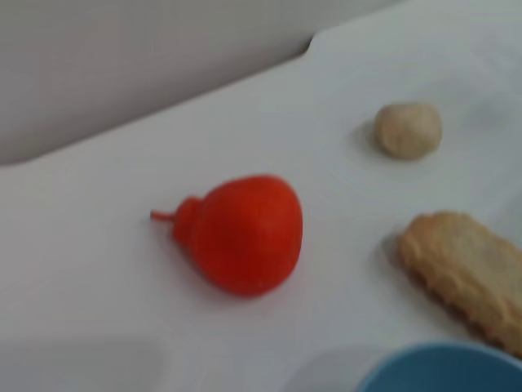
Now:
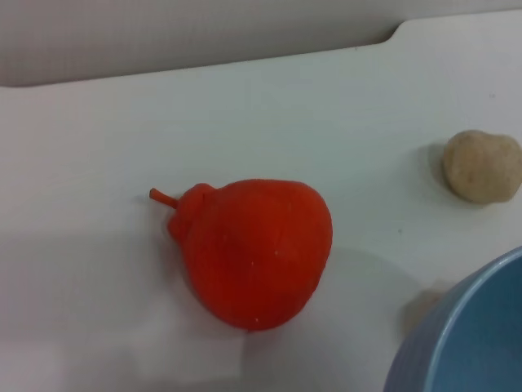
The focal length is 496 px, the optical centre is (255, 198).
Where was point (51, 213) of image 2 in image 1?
[77, 248]
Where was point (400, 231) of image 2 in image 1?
[355, 196]
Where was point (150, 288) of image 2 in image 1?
[170, 285]
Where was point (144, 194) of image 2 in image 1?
[145, 217]
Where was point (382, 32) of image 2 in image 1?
[298, 46]
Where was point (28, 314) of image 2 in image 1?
[82, 325]
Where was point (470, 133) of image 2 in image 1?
[389, 107]
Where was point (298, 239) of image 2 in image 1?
[273, 212]
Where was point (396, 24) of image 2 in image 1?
[309, 37]
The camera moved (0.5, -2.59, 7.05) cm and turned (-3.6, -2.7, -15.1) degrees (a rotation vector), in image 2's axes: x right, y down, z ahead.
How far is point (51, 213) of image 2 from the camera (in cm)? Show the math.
Match in image 1: (77, 248)
Lens distortion: small
Corrected for the turn = (77, 248) rotated by (3.6, 2.7, 15.1) degrees = (100, 172)
Parallax in x = 100 - 51 = 49 px
Pixels from centre = 100 - 255 = -155 px
Depth = (focal length * move right - pixels from centre * move ahead) / parallax = (496 * 0.5 - (-155) * 7.05) / 49 = (248 - (-1092.75)) / 49 = 1340.75 / 49 = 27.4 cm
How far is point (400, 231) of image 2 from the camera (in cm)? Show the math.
Match in image 1: (355, 196)
Lens distortion: small
Corrected for the turn = (355, 196) rotated by (3.6, 2.7, 15.1) degrees = (381, 194)
Parallax in y = 194 - 231 = -37 px
Pixels from centre = 194 - 198 = -4 px
Depth = (focal length * move down - pixels from centre * move ahead) / parallax = (496 * (-2.59) - (-4) * 7.05) / (-37) = (-1284.64 - (-28.2)) / (-37) = -1256.44 / (-37) = 34.0 cm
